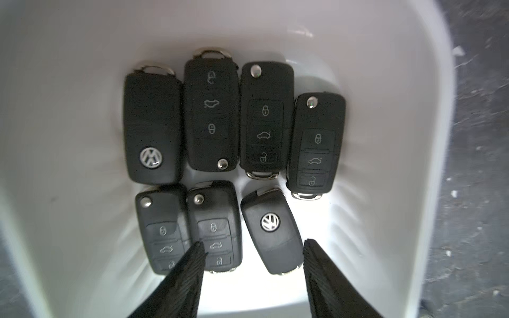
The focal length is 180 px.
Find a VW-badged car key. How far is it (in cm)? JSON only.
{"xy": [271, 234], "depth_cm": 12.2}
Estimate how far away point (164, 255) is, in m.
0.12
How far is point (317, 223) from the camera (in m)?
0.14
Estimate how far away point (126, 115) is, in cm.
9.9
